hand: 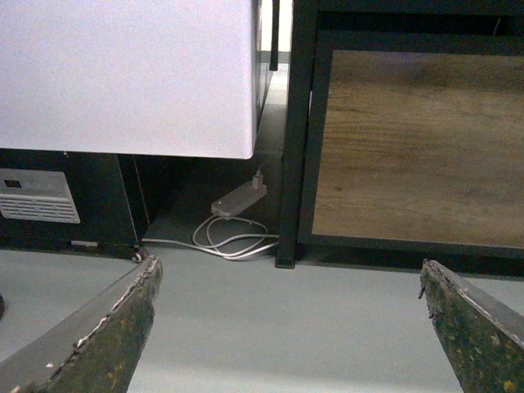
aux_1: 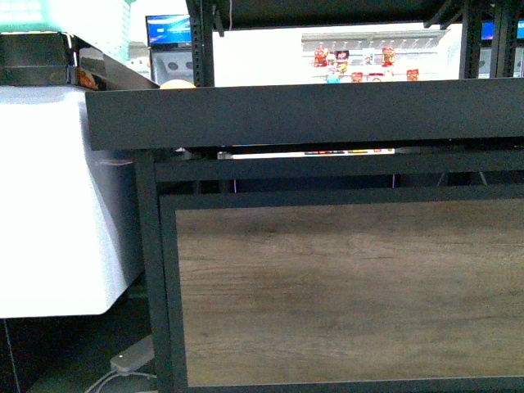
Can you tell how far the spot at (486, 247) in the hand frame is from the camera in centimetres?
76.8

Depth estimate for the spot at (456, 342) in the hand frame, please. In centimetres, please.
8.4

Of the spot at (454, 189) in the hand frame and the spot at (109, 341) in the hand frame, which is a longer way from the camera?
spot at (454, 189) in the hand frame

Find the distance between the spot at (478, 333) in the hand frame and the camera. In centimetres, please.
7.6

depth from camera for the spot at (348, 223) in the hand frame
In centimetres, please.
77.0

